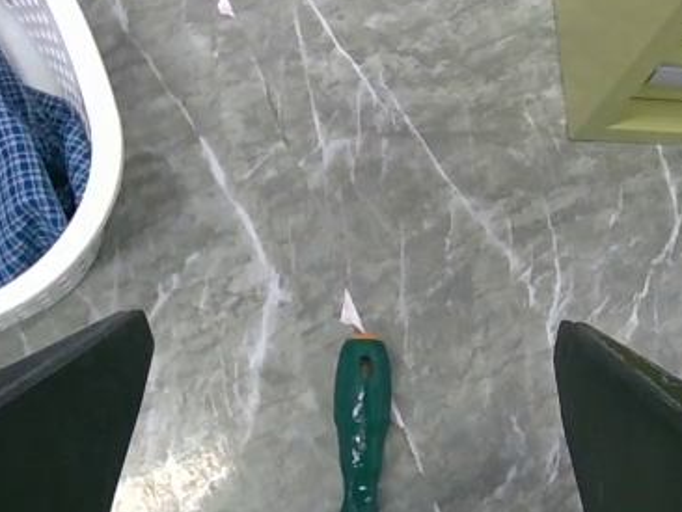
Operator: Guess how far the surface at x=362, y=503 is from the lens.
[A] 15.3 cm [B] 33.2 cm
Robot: B
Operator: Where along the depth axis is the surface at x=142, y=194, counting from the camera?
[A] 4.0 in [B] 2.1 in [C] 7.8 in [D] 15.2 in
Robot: D
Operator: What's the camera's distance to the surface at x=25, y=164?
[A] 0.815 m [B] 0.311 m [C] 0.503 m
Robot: B
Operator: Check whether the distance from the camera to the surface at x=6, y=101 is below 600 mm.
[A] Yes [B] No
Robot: A
